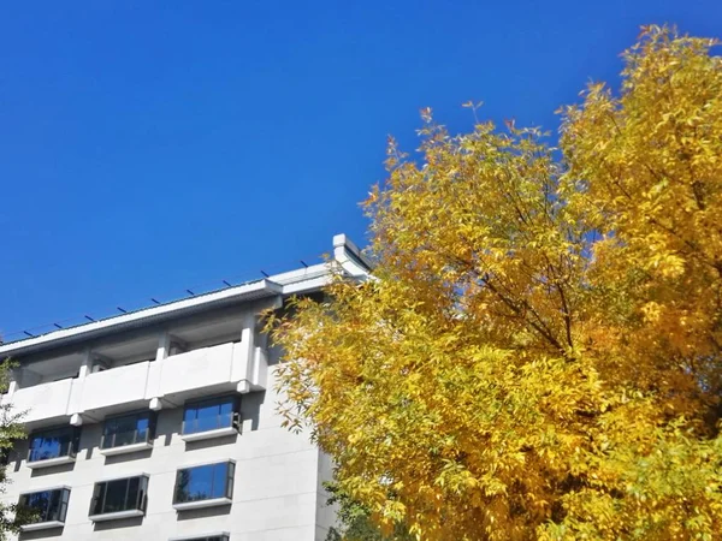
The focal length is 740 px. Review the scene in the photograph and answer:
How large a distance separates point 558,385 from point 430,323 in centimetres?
200

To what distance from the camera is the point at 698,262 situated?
7133 millimetres

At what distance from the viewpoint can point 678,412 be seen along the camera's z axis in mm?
7430

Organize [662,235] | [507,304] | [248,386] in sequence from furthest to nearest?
[248,386] → [507,304] → [662,235]

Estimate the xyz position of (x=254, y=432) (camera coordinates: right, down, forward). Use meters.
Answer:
(-3.35, 5.09, 23.33)

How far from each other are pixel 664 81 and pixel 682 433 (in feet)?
11.4

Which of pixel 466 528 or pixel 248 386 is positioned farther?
pixel 248 386

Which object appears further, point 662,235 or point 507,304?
point 507,304

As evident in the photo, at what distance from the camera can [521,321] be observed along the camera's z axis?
8.65 meters

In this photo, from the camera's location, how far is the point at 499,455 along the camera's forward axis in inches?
273

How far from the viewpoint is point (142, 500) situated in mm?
23875

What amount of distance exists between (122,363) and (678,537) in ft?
80.5

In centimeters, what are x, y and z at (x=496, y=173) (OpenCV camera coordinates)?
(153, -109, 838)

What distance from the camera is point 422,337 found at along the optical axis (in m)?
8.04

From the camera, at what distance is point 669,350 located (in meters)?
7.65

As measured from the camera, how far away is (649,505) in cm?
620

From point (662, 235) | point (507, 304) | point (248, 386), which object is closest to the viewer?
point (662, 235)

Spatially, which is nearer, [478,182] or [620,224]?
[620,224]

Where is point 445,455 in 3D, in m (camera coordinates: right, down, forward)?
(0.87, 1.89, 7.61)

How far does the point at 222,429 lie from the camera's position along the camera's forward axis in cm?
2352

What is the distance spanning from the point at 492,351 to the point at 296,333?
11.7 feet

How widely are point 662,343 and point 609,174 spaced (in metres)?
1.83

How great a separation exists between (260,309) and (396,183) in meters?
15.7
